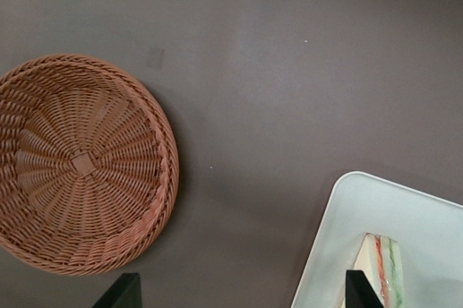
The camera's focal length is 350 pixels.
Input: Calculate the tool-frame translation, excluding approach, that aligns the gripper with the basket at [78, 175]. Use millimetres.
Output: In the gripper's frame, pointing the fingers straight at the basket at [78, 175] calls for a shift of 260 millimetres to the left and 41 millimetres down.
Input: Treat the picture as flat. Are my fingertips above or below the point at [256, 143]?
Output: The fingertips appear below the point at [256, 143] in the picture.
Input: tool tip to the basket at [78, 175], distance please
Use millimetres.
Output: 429 millimetres from the fingertips.
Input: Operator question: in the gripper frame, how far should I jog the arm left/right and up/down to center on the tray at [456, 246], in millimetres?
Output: The sideways and vertical offset from the gripper's axis to the tray at [456, 246] is 279 millimetres to the right and 135 millimetres down.
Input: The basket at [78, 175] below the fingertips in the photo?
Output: No.
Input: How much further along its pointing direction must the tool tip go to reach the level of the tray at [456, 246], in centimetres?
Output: Around 30.0 centimetres forward.
